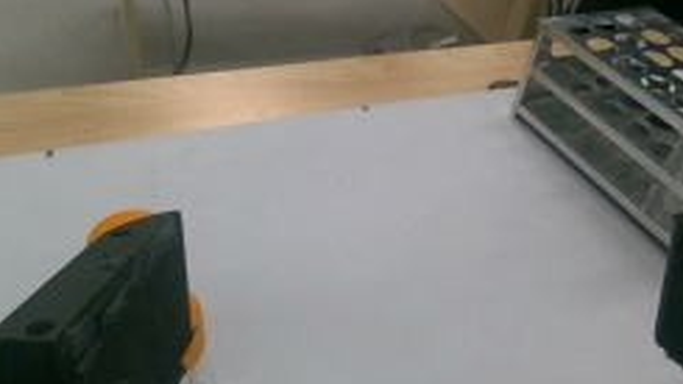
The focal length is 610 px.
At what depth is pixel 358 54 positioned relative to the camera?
6.406 feet

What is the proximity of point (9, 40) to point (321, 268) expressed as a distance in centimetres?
184.7

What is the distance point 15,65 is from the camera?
1714 millimetres

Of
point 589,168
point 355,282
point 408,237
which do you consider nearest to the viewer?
point 355,282

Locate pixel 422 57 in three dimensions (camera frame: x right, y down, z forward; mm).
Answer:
(71, -117, 536)

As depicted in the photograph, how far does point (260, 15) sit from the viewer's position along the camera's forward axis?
2.086 metres

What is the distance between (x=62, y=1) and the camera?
2.044m

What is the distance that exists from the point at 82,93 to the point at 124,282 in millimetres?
403

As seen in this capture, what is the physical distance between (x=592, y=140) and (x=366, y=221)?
0.163 m

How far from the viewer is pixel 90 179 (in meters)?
0.340

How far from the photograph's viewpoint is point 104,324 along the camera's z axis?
70 millimetres

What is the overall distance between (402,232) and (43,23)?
1.916m

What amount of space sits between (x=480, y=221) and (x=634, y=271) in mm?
88

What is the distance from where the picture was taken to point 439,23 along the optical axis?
2191 mm

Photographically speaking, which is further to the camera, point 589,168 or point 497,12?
point 497,12

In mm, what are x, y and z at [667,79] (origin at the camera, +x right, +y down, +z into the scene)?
(188, -65, 346)

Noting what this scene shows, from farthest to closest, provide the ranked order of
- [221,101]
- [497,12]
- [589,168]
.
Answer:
[497,12] > [221,101] > [589,168]

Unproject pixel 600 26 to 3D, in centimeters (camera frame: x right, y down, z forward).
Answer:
(16.8, -10.7, 39.3)

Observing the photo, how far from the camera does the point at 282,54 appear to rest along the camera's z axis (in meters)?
1.899

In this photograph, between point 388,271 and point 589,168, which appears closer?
point 388,271

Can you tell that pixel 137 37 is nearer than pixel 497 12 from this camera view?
Yes

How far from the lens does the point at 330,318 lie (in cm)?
28.1

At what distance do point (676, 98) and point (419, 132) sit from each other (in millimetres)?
153
